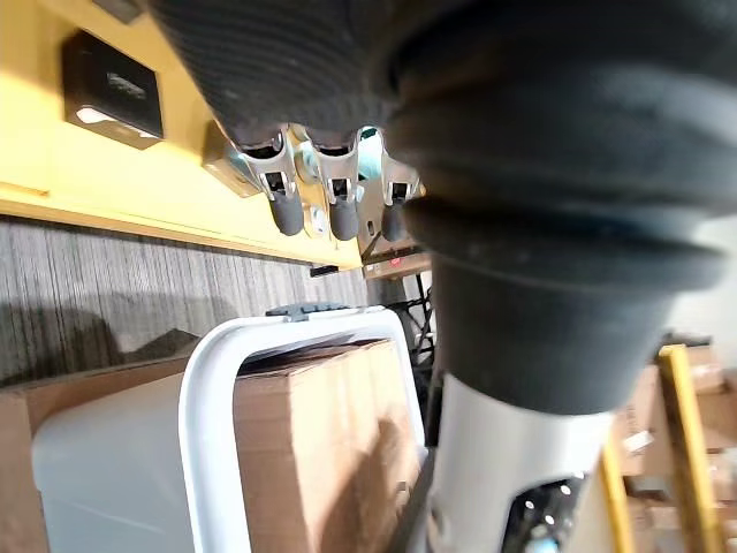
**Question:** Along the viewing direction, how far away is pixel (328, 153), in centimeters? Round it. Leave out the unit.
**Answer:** 14

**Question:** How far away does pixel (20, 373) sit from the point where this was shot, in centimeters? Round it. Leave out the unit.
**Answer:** 45

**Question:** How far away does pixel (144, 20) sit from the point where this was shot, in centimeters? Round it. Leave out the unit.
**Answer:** 49

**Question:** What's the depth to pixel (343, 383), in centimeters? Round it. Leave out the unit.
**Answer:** 32

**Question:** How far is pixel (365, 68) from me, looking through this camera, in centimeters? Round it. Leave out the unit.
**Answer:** 6

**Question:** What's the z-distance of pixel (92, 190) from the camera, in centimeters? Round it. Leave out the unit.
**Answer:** 40

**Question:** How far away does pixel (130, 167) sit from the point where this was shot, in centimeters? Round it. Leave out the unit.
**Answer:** 44

